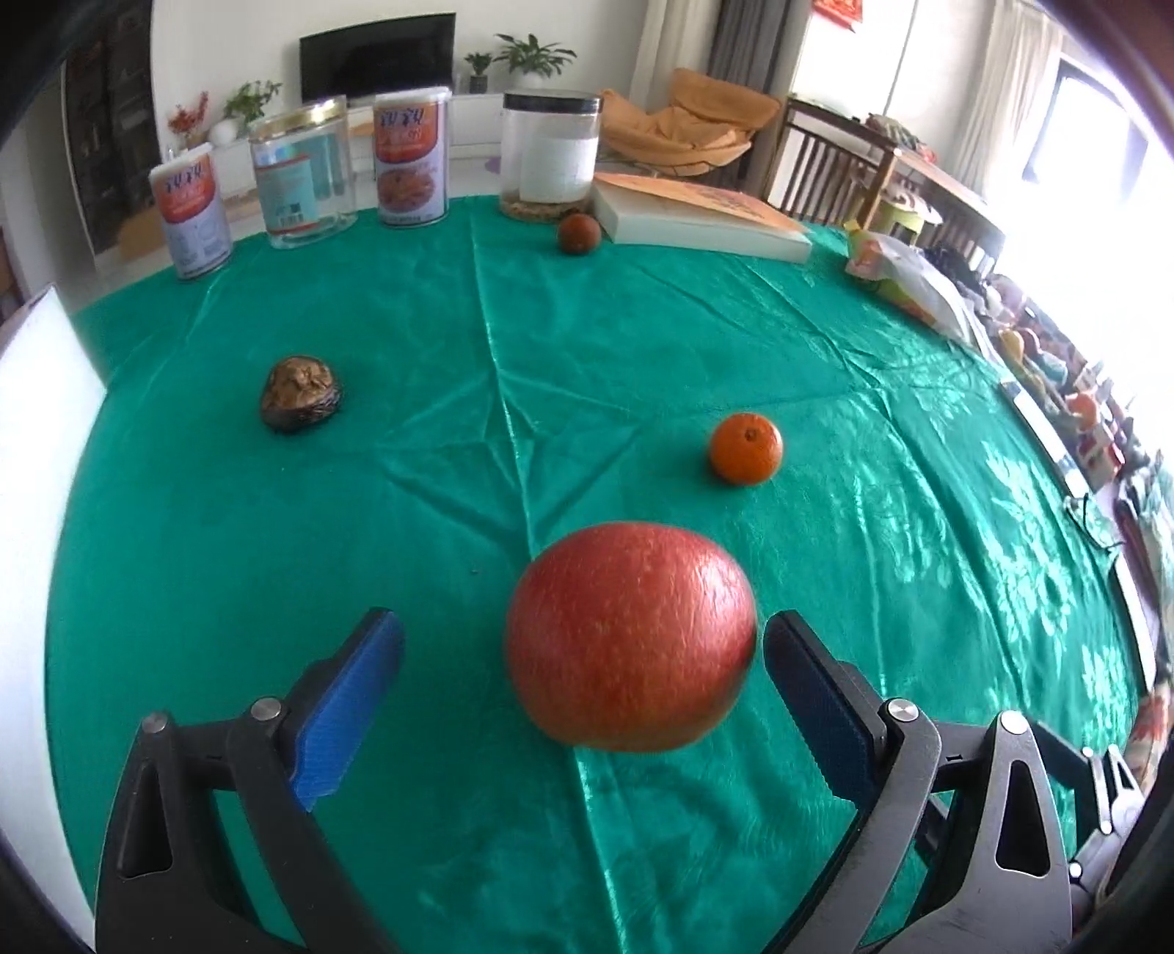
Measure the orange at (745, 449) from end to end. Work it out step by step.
True size ≈ 3.3 cm
Edge pixels: (741, 487), (750, 412)
Size in the image = √((750 − 741)² + (487 − 412)²) = 76 px
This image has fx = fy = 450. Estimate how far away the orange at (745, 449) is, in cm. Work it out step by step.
Depth = focal length × true size ÷ size in the image = 450 × 3.3 ÷ 76 = 19.5 cm
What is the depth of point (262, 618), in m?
0.134
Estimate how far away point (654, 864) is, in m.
0.105
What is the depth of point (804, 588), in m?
0.170
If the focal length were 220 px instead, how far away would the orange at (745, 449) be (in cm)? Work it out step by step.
Depth = focal length × true size ÷ size in the image = 220 × 3.3 ÷ 76 = 9.6 cm
